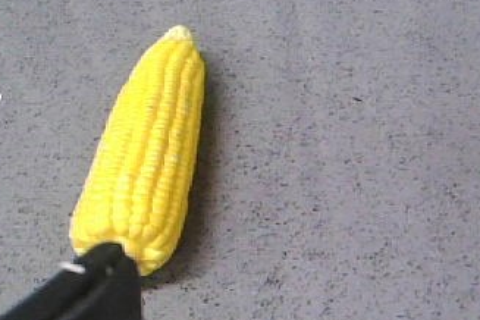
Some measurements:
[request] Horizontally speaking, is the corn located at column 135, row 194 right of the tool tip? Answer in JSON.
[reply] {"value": false}
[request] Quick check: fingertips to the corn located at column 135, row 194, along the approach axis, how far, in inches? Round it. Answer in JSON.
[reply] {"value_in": 8}
